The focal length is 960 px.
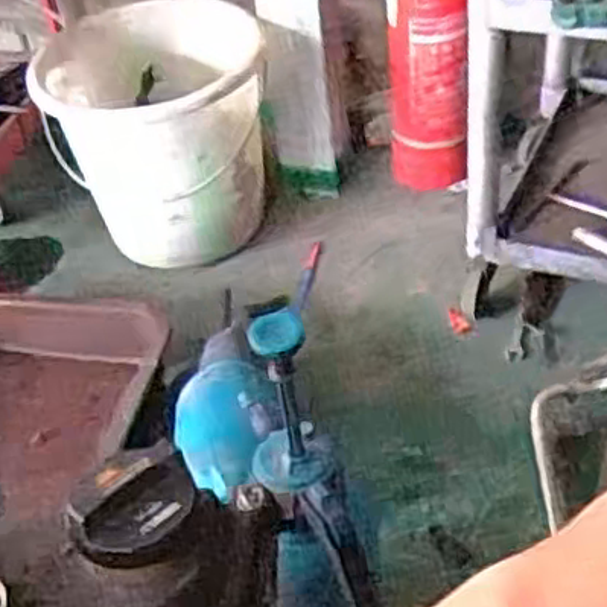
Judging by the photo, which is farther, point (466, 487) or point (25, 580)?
point (466, 487)

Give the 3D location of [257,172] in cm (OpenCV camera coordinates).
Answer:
(-6.7, -19.1, 141.6)

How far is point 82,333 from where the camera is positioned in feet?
4.295

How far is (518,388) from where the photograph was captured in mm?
1252

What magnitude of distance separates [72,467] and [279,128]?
63.2cm

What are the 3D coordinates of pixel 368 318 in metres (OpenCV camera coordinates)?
(0.093, 0.022, 1.365)

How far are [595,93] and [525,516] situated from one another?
0.746 meters

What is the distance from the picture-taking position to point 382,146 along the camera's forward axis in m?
1.735

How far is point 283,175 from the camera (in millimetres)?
1579

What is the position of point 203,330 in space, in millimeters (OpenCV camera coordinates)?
(-140, 39, 1345)

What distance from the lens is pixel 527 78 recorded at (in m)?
1.744

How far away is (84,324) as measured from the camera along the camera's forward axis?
1.301m

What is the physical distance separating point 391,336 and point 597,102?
20.05 inches

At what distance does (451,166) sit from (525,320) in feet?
1.210

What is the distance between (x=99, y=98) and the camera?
4.941 ft

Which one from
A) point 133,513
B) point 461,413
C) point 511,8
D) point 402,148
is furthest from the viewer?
point 402,148

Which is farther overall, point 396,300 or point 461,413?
point 396,300

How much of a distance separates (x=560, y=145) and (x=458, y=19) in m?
0.234

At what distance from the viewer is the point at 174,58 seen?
1500mm

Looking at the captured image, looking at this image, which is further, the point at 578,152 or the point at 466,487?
the point at 578,152

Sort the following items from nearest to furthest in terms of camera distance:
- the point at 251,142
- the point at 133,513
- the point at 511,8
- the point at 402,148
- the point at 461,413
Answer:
the point at 133,513 < the point at 511,8 < the point at 461,413 < the point at 251,142 < the point at 402,148

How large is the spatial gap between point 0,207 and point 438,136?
71.5cm

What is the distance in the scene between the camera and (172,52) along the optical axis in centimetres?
149.5
